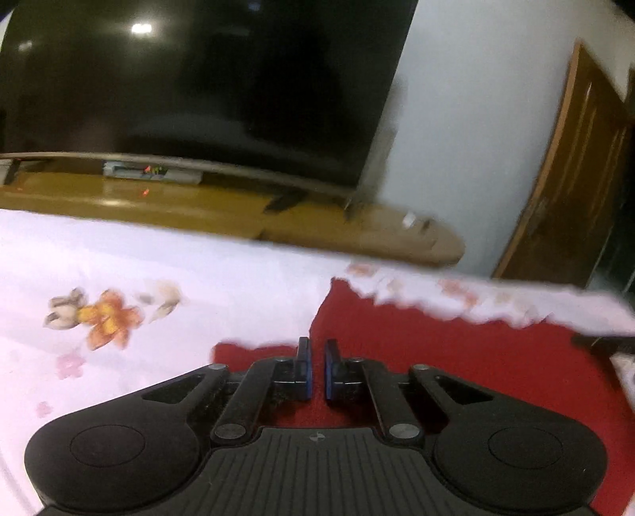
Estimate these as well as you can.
What's the camera depth reading for the spot at (290, 43)?
Roughly 52.4 centimeters.
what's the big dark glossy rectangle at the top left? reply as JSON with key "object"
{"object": "television"}
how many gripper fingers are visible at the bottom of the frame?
two
From the camera's point of view, is the white flowered bedsheet at (159, 278) or the spot at (493, 166) farther away?
The spot at (493, 166).
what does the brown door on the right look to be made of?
wood
